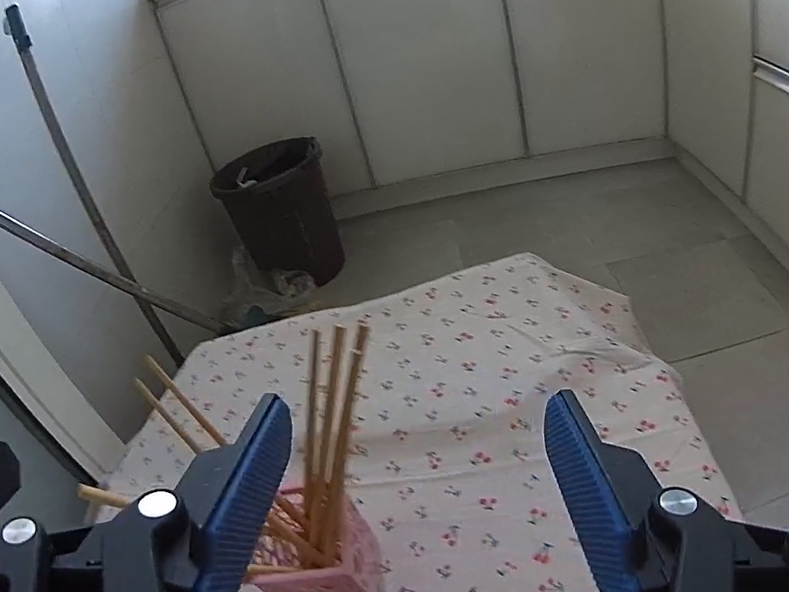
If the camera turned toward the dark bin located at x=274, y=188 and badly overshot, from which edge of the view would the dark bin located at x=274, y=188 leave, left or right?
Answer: Right
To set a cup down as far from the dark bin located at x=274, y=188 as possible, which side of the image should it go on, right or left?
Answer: Right
